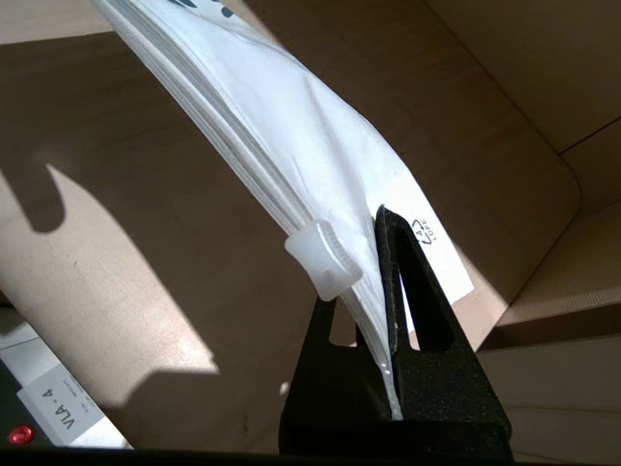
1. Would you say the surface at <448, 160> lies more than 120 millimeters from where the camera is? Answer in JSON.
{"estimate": true}
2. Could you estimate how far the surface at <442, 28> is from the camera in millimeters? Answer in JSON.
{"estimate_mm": 345}
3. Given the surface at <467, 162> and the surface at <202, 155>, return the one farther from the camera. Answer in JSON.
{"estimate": "surface at <467, 162>"}
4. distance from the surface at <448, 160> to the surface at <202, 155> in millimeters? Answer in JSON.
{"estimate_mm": 171}
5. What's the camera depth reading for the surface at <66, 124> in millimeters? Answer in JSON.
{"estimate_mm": 228}
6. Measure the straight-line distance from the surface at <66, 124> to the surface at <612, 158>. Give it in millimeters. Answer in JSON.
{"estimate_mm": 366}
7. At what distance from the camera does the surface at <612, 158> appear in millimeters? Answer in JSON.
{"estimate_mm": 306}
